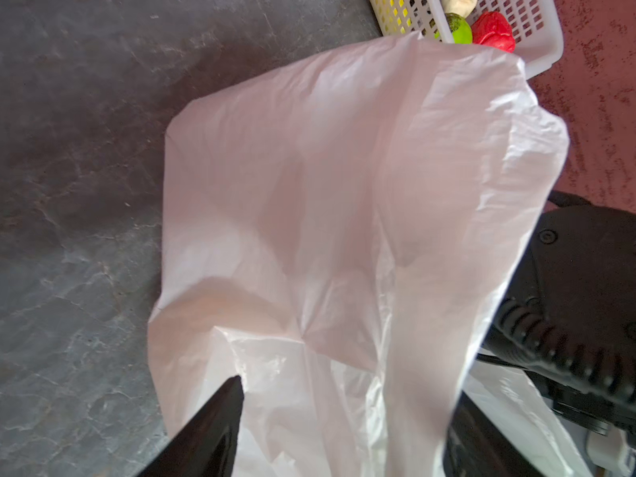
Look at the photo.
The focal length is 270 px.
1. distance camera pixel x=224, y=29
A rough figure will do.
275 millimetres
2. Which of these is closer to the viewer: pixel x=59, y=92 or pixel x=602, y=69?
pixel x=59, y=92
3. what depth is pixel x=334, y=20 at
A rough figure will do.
330 millimetres
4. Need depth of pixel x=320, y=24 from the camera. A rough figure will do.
322 millimetres
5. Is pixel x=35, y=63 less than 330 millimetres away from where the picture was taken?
yes
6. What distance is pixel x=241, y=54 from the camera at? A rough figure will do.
281 millimetres
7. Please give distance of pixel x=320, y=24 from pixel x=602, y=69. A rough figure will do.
474 millimetres
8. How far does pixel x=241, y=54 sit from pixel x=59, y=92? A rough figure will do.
153 millimetres
